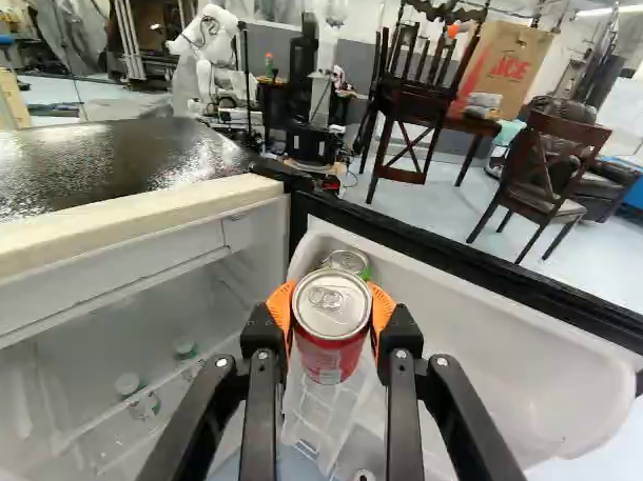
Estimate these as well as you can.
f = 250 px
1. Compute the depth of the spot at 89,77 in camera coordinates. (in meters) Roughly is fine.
~4.94 m
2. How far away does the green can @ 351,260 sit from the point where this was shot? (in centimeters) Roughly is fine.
~33 cm
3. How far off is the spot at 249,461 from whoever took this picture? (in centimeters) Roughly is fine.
~8 cm
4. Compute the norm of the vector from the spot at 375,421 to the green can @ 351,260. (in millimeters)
~331 mm
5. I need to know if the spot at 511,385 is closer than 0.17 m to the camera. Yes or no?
No
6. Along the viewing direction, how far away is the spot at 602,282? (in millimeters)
~1602 mm
